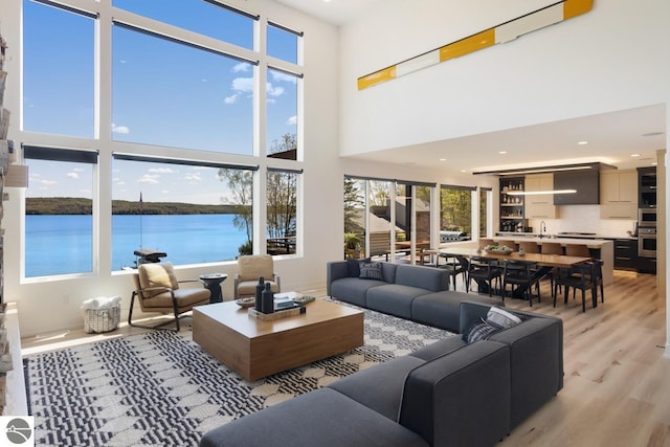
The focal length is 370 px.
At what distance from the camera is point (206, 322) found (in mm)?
3973

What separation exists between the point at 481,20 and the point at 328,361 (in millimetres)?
5239

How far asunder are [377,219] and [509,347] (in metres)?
6.55

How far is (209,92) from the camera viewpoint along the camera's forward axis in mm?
6652

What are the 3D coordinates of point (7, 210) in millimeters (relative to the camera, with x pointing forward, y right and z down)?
(4602, -4017, -154)

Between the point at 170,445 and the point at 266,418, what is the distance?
0.95 metres

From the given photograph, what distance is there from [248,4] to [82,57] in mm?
2888

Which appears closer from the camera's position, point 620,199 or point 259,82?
point 259,82

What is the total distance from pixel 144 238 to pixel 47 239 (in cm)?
123

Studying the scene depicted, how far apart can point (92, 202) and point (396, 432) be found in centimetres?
529

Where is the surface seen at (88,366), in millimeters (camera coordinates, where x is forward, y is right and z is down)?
(3713, -2443, 1421)

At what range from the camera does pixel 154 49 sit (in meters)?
5.96

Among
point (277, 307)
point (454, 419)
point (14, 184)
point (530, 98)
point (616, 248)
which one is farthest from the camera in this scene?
point (616, 248)

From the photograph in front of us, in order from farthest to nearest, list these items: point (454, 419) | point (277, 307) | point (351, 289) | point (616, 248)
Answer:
point (616, 248)
point (351, 289)
point (277, 307)
point (454, 419)

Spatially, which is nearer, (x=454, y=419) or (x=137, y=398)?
(x=454, y=419)

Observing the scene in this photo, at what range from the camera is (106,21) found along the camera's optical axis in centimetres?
529

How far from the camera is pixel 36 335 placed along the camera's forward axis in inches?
185

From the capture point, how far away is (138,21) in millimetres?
5582

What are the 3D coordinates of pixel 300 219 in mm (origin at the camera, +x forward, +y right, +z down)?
(7512, -682, -84)

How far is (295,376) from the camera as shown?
3471 mm

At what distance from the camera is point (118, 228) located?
552 centimetres

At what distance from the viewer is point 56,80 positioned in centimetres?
514

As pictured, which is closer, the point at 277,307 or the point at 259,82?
the point at 277,307
